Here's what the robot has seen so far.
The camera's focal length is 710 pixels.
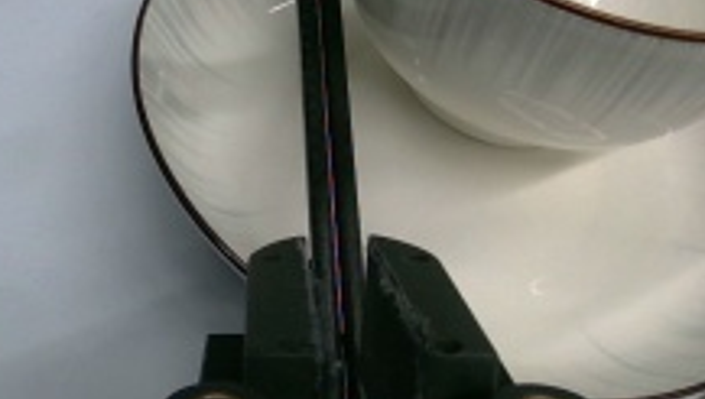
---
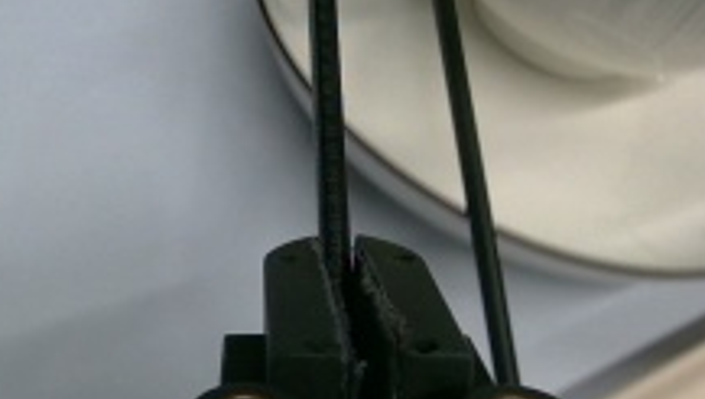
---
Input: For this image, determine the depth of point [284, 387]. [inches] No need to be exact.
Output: 3 inches
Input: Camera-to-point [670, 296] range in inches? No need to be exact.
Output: 8 inches
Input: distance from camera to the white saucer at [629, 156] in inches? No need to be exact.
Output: 9 inches
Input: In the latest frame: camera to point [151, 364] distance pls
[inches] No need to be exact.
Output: 6 inches
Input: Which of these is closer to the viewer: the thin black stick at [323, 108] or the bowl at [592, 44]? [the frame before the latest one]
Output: the thin black stick
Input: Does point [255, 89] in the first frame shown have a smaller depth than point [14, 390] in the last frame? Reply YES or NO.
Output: NO
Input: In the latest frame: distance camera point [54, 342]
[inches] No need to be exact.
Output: 6 inches
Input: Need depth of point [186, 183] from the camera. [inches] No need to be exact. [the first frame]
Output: 6 inches
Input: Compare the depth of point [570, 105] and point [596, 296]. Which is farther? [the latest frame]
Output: point [570, 105]
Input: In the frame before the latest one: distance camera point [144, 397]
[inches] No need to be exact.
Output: 6 inches
